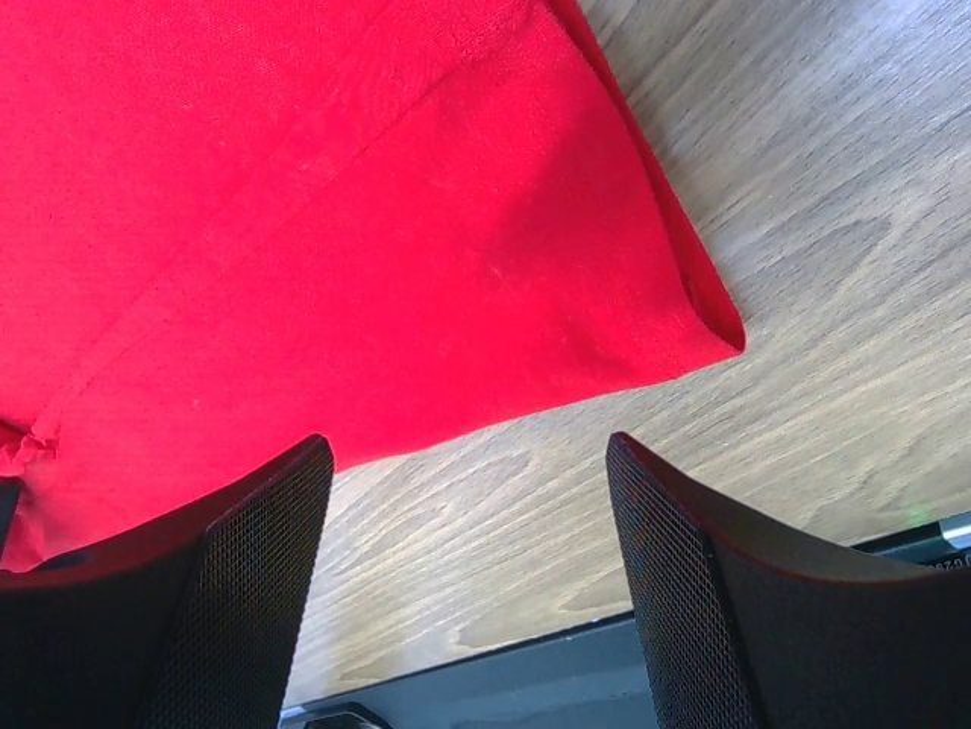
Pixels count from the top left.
Lining my fingers up with the red cloth at pixel <383, 227> takes a sideways move of 2.7 centimetres to the left.
The gripper's remaining advance to be level with the red cloth at pixel <383, 227> is 7.7 centimetres.
